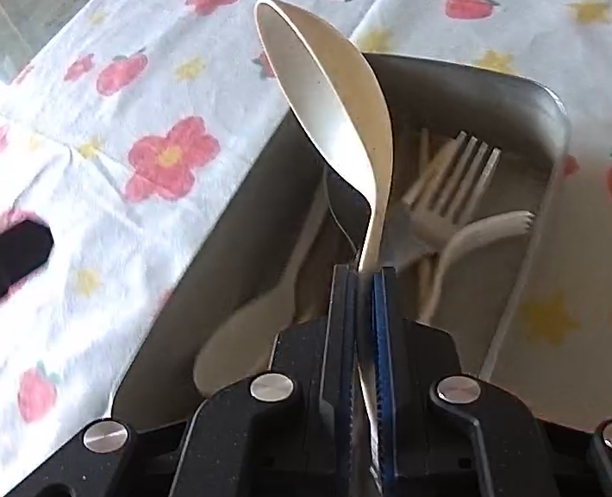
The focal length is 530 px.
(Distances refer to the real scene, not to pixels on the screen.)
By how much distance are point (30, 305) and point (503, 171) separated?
0.922 ft

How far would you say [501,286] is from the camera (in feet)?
0.720

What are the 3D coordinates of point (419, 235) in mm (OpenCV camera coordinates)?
(51, -6, 237)

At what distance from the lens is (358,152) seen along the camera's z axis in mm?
141

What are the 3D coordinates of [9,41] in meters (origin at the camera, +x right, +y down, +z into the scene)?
(-0.354, -0.220, 0.515)

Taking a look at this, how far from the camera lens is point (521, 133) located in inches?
8.63

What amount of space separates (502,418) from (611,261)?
0.569 ft

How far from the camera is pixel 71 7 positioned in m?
0.500

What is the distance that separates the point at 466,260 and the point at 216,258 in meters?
0.108

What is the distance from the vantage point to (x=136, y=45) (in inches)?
15.98

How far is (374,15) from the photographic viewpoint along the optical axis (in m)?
0.335

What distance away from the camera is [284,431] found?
0.078 metres

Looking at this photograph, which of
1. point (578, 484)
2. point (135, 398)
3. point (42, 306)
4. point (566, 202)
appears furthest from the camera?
point (42, 306)

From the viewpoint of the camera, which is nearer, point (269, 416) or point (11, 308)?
point (269, 416)

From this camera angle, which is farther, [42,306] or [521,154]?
[42,306]

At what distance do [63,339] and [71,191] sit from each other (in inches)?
4.31

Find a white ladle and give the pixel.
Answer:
[331, 97]

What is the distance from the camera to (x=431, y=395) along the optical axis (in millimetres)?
79
